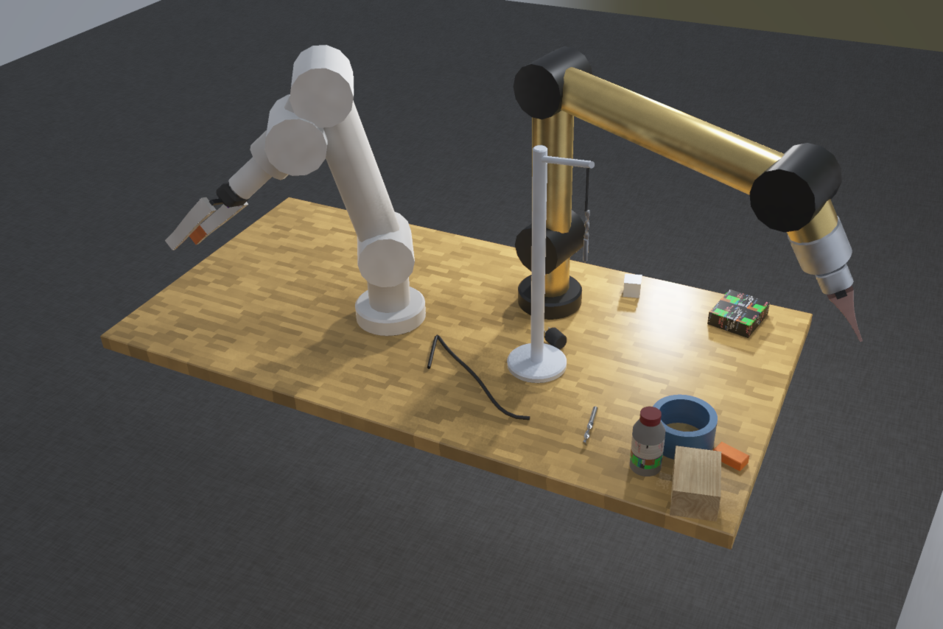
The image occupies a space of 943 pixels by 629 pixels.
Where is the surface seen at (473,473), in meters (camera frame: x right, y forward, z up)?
(0.005, 2.693, -0.440)

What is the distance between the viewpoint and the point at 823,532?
97.72 inches

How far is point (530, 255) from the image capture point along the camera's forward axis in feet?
5.645

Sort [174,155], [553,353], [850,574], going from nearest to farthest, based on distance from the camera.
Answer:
[553,353], [850,574], [174,155]

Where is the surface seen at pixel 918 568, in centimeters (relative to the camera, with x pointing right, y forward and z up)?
(88.8, 193.1, -50.4)

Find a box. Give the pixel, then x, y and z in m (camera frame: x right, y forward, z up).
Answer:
[738,313], at (0.473, 1.722, 0.002)

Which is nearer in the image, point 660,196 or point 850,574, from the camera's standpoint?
point 850,574

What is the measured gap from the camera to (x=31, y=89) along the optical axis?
205.49 inches

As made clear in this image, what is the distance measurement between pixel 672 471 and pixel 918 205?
9.719 ft

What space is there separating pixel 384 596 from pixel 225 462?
0.687 m

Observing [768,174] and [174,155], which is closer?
[768,174]

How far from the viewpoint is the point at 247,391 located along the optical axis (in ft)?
5.426

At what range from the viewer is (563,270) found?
1744 mm

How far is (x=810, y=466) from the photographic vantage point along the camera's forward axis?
8.794 feet

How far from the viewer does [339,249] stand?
1999 millimetres

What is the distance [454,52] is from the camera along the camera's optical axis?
5.528m

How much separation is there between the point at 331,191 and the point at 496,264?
233.3 cm

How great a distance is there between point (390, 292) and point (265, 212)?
241.3 cm
